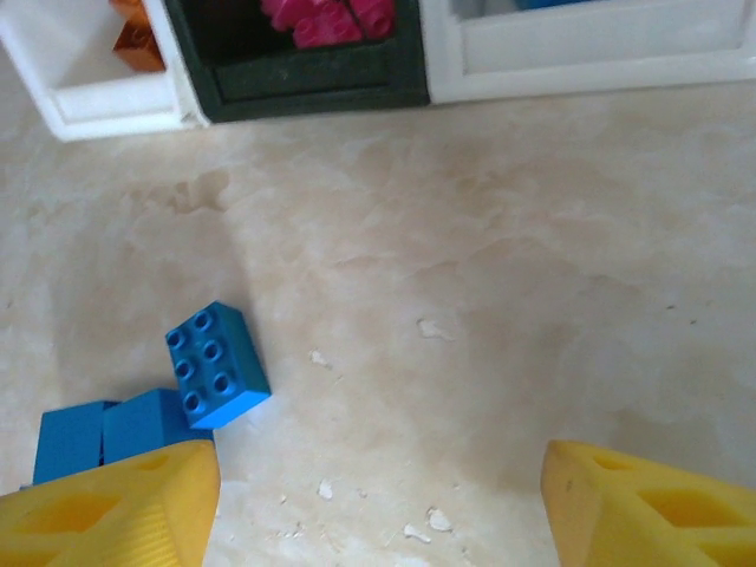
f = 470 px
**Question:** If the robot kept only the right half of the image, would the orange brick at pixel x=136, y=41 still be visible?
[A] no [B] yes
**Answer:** [A]

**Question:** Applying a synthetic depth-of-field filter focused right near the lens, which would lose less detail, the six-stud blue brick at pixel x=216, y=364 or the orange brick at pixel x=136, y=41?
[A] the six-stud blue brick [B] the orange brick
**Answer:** [A]

